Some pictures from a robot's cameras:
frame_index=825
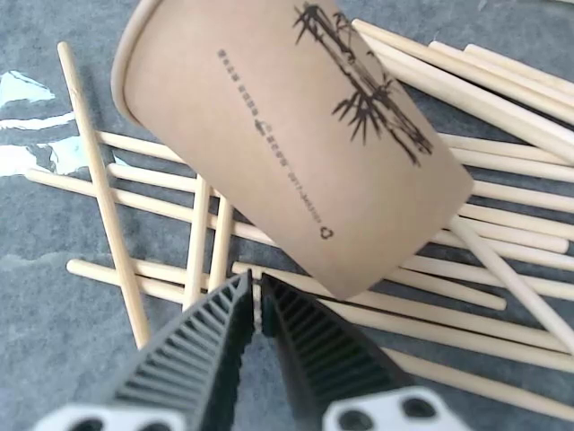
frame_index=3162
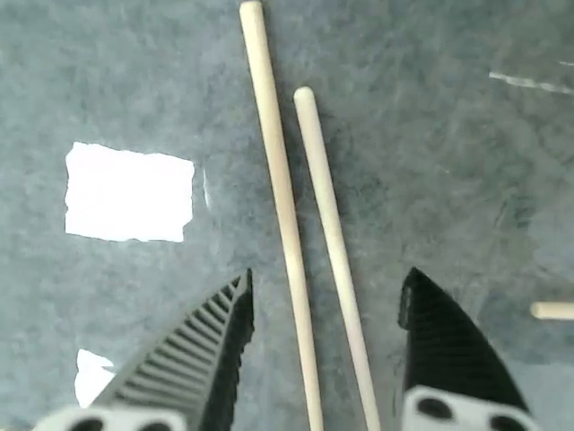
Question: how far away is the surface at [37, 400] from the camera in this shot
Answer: 194 millimetres

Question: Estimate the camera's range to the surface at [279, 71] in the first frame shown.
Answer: 81 millimetres

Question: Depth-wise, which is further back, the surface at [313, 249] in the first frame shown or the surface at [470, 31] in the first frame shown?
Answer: the surface at [470, 31] in the first frame shown

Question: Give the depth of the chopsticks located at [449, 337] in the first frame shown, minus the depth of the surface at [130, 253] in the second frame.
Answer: -22 millimetres

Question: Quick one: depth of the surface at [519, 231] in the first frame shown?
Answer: 133 millimetres

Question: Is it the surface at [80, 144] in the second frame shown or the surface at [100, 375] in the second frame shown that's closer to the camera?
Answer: the surface at [80, 144] in the second frame shown

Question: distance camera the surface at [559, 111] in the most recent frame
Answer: 120 millimetres

